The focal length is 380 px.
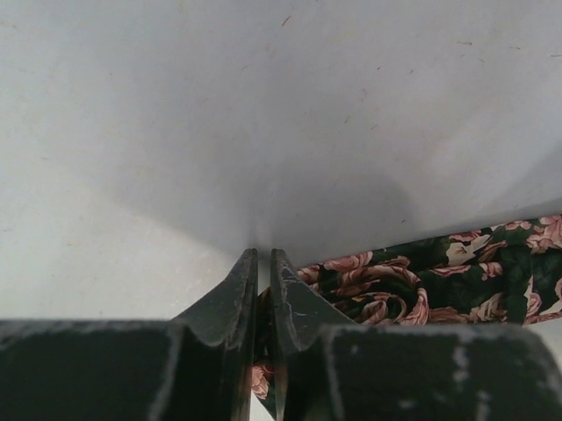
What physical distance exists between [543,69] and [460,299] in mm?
94

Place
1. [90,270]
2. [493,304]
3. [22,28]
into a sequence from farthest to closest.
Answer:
1. [493,304]
2. [90,270]
3. [22,28]

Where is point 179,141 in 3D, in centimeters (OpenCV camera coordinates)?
(-3.4, -2.3, 12.4)

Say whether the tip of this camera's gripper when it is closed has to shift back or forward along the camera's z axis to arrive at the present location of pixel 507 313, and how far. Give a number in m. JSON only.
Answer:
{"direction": "forward", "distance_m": 0.019}

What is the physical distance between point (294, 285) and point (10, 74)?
0.10 m

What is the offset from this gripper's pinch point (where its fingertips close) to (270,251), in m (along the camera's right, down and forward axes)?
(0.004, -0.002, 0.003)

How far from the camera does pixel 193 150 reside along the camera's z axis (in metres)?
0.13

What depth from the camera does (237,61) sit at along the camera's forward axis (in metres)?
0.11

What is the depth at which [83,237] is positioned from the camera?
0.444 feet

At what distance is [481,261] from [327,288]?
67 mm

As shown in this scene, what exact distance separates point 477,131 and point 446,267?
0.06 metres

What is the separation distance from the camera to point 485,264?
162 mm

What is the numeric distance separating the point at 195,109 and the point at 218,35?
0.02 m

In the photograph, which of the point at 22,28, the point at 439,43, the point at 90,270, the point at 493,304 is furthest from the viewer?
the point at 493,304

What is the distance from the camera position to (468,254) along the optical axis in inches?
6.36

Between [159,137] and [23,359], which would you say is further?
[159,137]

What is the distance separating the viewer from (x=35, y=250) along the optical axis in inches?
5.30

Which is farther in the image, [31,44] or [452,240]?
[452,240]

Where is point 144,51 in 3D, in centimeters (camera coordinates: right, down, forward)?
(-4.0, -4.7, 10.8)

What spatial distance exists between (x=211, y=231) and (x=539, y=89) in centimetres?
12.9

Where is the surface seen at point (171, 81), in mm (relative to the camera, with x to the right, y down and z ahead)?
(-33, -40, 114)

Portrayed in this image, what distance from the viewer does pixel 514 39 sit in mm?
125

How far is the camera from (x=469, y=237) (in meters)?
0.16

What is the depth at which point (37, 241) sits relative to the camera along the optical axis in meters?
0.13

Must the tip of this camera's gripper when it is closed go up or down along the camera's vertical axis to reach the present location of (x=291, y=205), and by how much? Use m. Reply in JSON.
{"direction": "up", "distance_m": 0.020}

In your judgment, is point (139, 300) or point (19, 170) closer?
point (19, 170)

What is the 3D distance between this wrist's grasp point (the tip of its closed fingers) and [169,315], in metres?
0.05
